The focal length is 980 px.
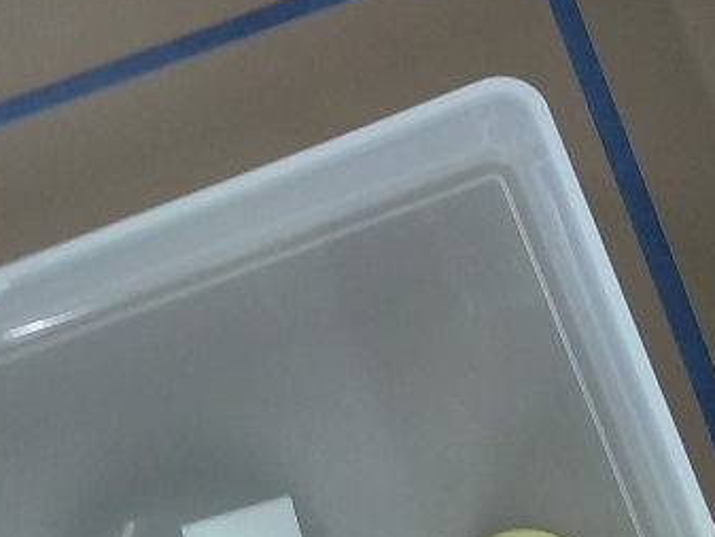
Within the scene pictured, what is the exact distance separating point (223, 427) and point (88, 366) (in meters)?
0.062

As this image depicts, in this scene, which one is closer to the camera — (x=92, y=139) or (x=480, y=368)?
(x=480, y=368)

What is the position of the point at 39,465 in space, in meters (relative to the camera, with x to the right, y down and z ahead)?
(-0.130, 0.080, 0.414)

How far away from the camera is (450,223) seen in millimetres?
389

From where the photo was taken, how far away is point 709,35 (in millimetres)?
377

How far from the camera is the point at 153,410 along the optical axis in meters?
0.407

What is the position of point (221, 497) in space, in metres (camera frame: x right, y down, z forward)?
(-0.054, 0.090, 0.401)

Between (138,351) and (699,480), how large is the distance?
0.734 feet

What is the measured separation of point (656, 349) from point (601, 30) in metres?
0.127

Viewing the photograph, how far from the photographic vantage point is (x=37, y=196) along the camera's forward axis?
0.421m

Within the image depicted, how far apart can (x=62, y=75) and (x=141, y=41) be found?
38 mm

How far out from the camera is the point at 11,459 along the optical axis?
1.365 feet

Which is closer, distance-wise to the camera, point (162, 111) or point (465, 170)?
point (465, 170)

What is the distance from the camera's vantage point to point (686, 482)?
10.85 inches

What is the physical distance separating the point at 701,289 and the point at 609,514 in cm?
9.1

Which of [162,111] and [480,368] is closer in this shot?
[480,368]

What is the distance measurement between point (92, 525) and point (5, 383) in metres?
0.069

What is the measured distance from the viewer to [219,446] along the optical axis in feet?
1.319

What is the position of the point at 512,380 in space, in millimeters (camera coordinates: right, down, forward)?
(60, 43, 384)

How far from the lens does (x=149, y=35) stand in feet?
1.364

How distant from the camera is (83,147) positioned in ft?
1.373
